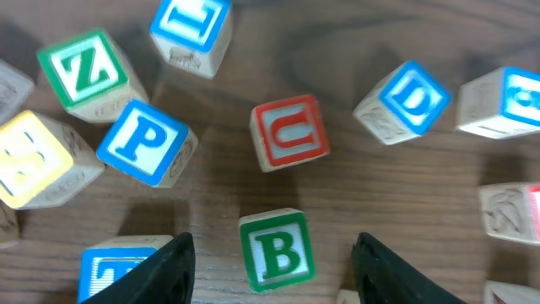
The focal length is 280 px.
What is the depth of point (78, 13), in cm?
15.2
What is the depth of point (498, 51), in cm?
18.5
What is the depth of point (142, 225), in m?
0.14
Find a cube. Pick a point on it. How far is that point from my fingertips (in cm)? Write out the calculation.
Where the fingertips would meet: at (269, 249), depth ≈ 9.5 cm
Cube: at (403, 105), depth ≈ 13.8 cm
Ahead = object depth - fingertip depth = 13.8 - 9.5 = 4.3 cm
Right of the fingertips ≈ 6.7 cm
Down from the fingertips ≈ -5.8 cm
Straight-line distance = √(ahead² + right² + down²) = √(4.3² + 6.7² + (-5.8)²) = 9.8 cm
